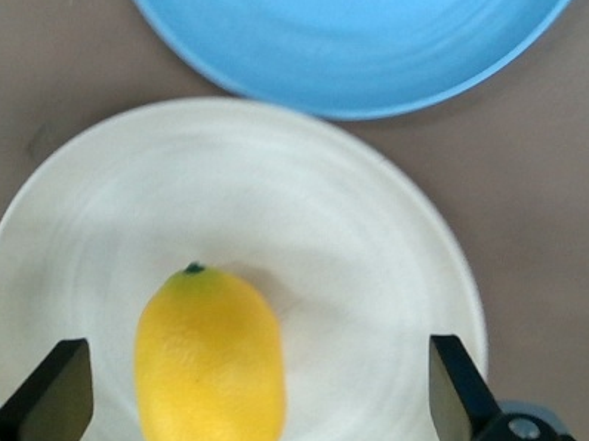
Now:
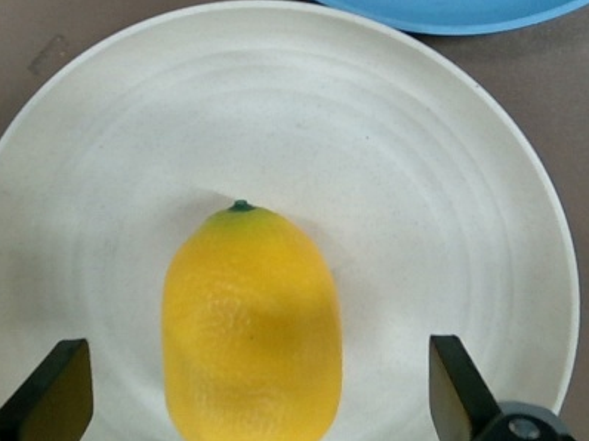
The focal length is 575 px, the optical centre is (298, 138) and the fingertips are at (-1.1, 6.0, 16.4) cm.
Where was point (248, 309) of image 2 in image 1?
[196, 356]
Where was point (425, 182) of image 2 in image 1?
[357, 233]
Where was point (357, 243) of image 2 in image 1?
[304, 285]
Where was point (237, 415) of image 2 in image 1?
[193, 440]
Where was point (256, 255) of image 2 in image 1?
[203, 311]
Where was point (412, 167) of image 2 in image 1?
[345, 221]
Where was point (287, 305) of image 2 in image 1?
[230, 351]
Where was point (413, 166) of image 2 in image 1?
[346, 221]
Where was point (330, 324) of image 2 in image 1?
[273, 361]
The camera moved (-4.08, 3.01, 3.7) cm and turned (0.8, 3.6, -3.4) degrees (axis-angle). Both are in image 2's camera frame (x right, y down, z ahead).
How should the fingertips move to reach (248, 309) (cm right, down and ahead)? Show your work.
In image 1: (196, 356)
Lens distortion: small
Without the rotation = (196, 356) rotated by (-0.8, -3.6, 3.4) degrees = (144, 361)
Shift in x = 144 − 248 = -104 px
Pixels from centre = 144 − 298 = -154 px
Depth = (focal length × move right − pixels from centre × move ahead) ÷ shift = (575 × (-4.08) − (-154) × 3.7) ÷ (-104) = (-2346 − (-569.8)) ÷ (-104) = -1776.2 ÷ (-104) = 17.1 cm
Right of the camera = (x − centre x) × depth ÷ focal length = (248 − 298) × 17.1 ÷ 575 = -1.5 cm
Down from the camera = (y − centre y) × depth ÷ focal length = (309 − 138) × 17.1 ÷ 575 = 5.1 cm
Offset = (right, down, depth) − fingertips = (-1.5, 5.1, 17.1) − (-1.1, 6.0, 16.4) = (-0.4, -0.9, 0.7) cm
Is that point where the fingertips would close? maybe
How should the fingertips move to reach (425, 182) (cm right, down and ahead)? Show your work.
In image 1: (357, 233)
Lens distortion: small
Without the rotation = (357, 233) rotated by (-0.8, -3.6, 3.4) degrees = (315, 243)
Shift in x = 315 − 425 = -110 px
Pixels from centre = 315 − 298 = 17 px
Depth = (focal length × move right − pixels from centre × move ahead) ÷ shift = (575 × (-4.08) − 17 × 3.7) ÷ (-110) = (-2346 − 62.9) ÷ (-110) = -2408.9 ÷ (-110) = 21.9 cm
Right of the camera = (x − centre x) × depth ÷ focal length = (425 − 298) × 21.9 ÷ 575 = 4.8 cm
Down from the camera = (y − centre y) × depth ÷ focal length = (182 − 138) × 21.9 ÷ 575 = 1.7 cm
Offset = (right, down, depth) − fingertips = (4.8, 1.7, 21.9) − (-1.1, 6.0, 16.4) = (5.9, -4.3, 5.5) cm
Is that point where the fingertips would close? no
